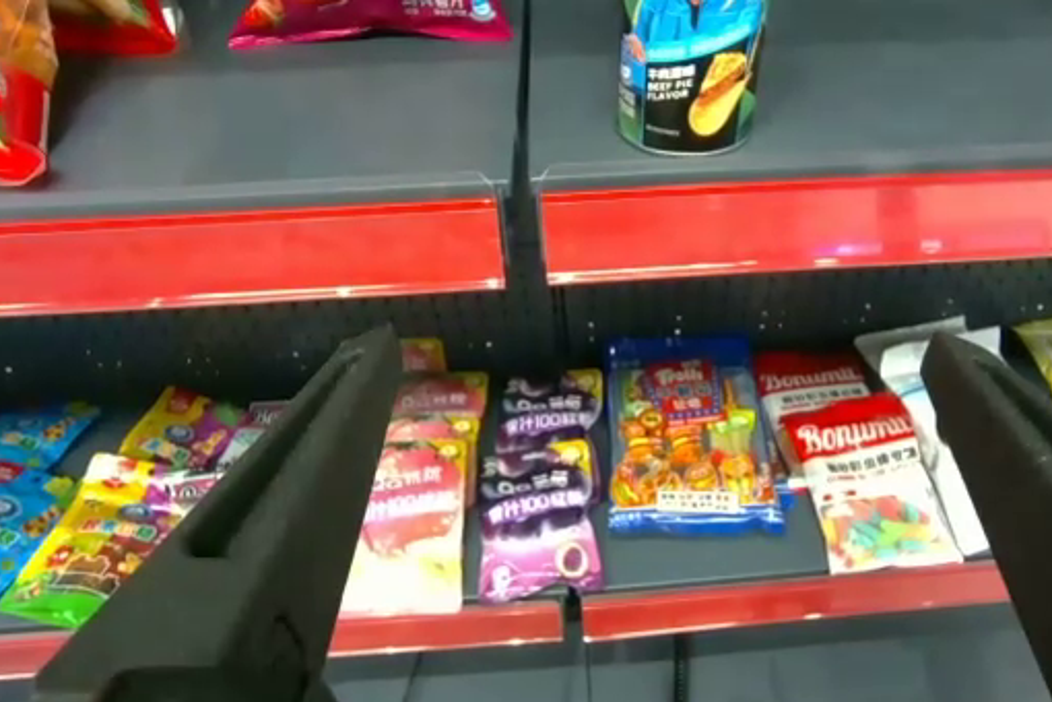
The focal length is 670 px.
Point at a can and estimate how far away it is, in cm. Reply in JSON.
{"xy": [692, 40], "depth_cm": 26.7}
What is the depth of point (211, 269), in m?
0.29
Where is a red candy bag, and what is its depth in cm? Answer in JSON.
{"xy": [19, 93], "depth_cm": 31.4}
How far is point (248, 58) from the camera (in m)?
0.40
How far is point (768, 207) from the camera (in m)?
0.29
